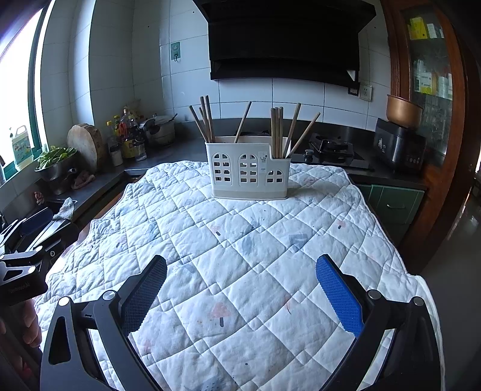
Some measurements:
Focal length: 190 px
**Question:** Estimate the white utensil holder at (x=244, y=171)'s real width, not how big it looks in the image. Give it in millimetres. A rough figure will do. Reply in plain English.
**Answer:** 189 mm wide.

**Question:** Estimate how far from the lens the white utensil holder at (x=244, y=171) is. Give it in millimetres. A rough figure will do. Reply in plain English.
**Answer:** I'd say 430 mm.

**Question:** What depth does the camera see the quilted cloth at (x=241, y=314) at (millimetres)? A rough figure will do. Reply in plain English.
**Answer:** Approximately 223 mm.

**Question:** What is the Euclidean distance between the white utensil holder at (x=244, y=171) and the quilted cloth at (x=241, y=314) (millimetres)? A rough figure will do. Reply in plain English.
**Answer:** About 308 mm.

